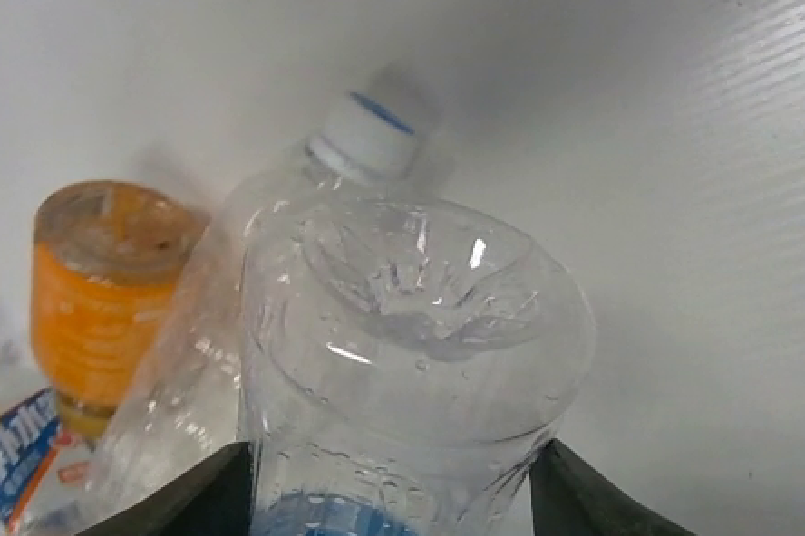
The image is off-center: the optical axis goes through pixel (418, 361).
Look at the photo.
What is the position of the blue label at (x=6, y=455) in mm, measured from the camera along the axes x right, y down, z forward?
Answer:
(-202, 46, 347)
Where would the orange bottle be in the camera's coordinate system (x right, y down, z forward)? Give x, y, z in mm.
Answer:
(-114, -45, 268)
